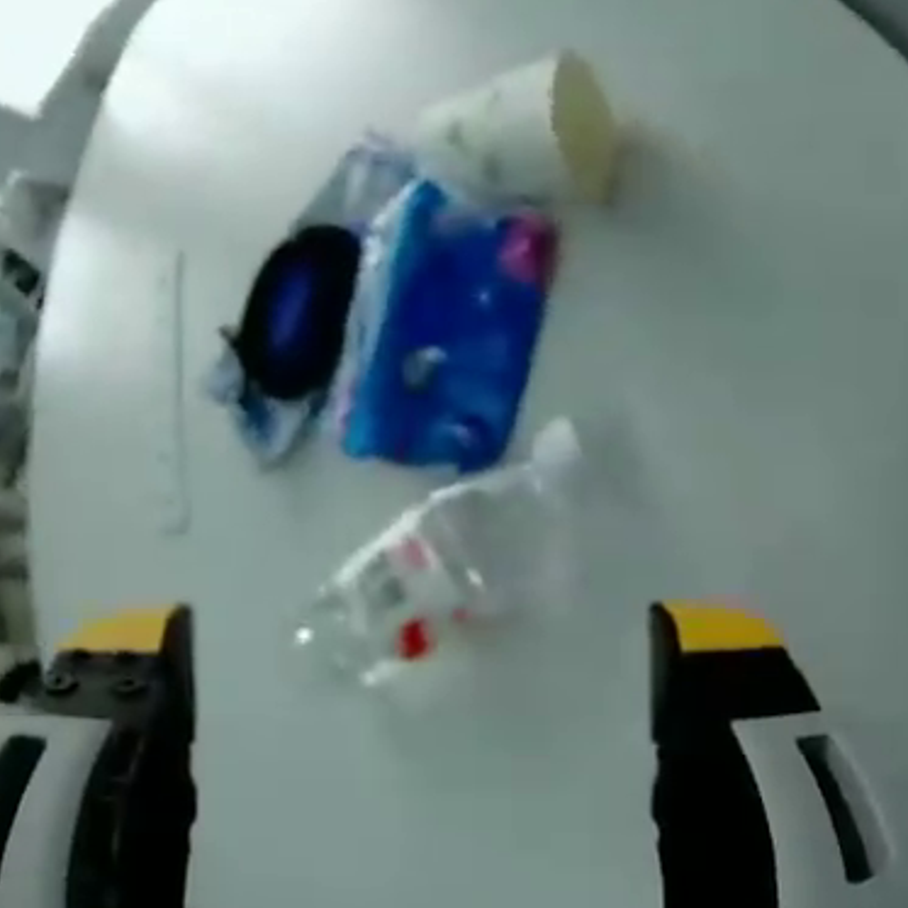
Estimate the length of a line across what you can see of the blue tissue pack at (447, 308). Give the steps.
Actual size ~ 12.1 cm
Endpoints: (418, 463), (468, 205)
Apparent size = sqrt((468 - 418)**2 + (463 - 205)**2) = 263 px
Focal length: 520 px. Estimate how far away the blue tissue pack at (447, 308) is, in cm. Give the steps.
Depth = focal length * actual size / apparent size = 520 * 12.1 / 263 = 23.9 cm
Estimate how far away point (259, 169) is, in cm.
42.2
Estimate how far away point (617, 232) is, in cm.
21.9
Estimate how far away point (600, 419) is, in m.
0.209
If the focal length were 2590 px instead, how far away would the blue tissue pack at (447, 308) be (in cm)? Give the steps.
Depth = focal length * actual size / apparent size = 2590 * 12.1 / 263 = 119.2 cm
